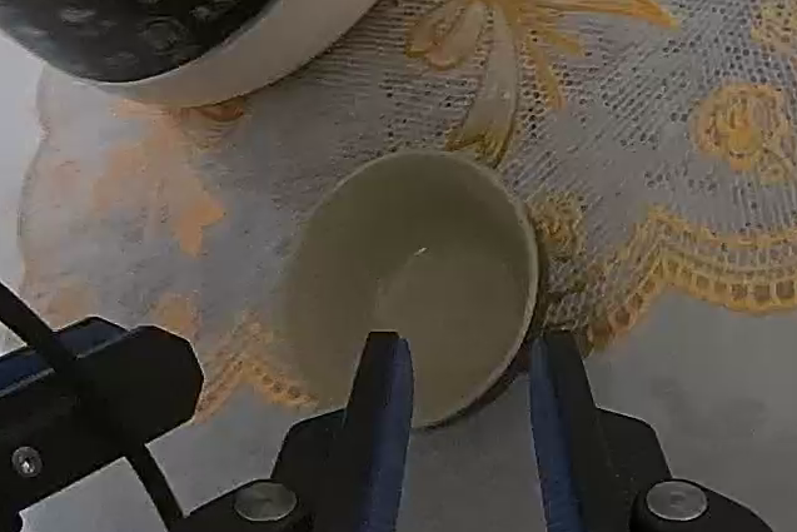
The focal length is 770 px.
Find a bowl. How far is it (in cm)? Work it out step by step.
Pixel: (418, 245)
Edge pixels: (294, 252), (532, 316)
Span in the image = √((532 − 294)² + (316 − 252)²) = 246 px
True span ≈ 5.4 cm
Distance from the camera = focal length × true span / span in the image = 770 × 5.4 / 246 = 16.9 cm
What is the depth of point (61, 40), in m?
0.179
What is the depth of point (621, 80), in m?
0.188
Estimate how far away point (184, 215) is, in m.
0.230
